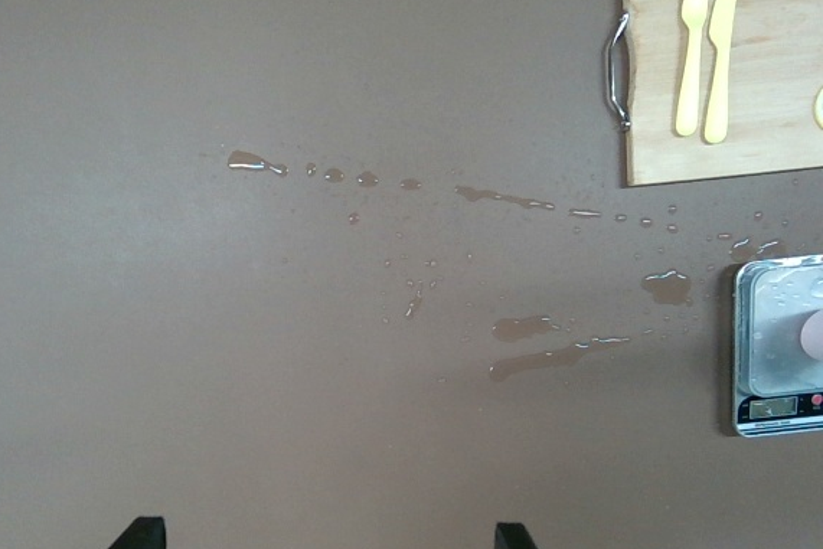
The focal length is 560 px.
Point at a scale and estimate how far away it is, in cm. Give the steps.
Location: (776, 291)
Edge pixels: (777, 260), (777, 434)
Size in pixels = 434 - 260 = 174 px
Physical size ~ 20.3 cm
Depth = focal length * physical size / size in pixels = 560 * 20.3 / 174 = 65.3 cm
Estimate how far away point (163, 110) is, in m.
0.588
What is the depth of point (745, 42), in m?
0.571
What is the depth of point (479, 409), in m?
0.653
